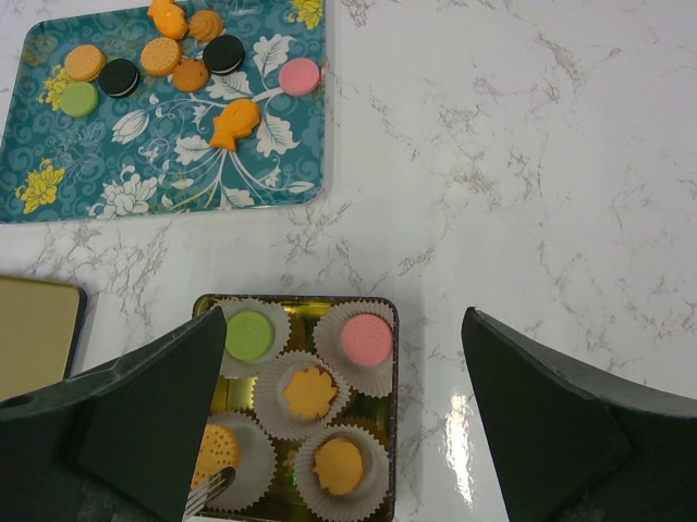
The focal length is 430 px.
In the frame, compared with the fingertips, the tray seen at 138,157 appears higher.
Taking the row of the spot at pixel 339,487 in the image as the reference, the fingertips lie above it.
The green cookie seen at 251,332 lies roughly 10 in from the fingertips.
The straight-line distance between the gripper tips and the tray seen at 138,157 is 16 in.
